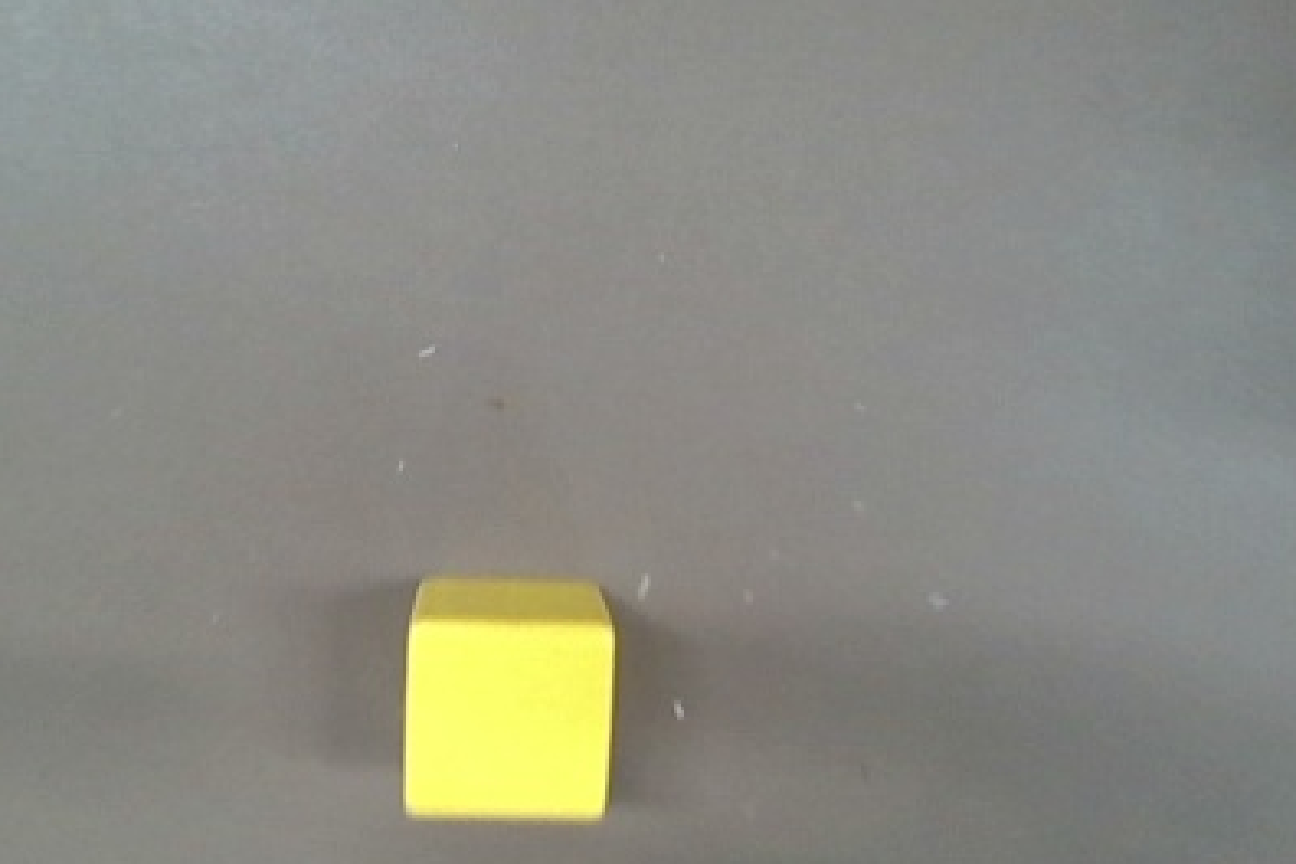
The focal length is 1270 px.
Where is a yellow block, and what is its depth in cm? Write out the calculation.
Pixel: (508, 659)
Edges: (406, 696), (608, 703)
Apparent size = sqrt((608 - 406)^2 + (703 - 696)^2) = 202 px
Physical size ≈ 4.8 cm
Distance from the camera = focal length * physical size / apparent size = 1270 * 4.8 / 202 = 30.2 cm
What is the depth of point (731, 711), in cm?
35.6
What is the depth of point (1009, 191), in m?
0.331
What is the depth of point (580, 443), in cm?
34.4
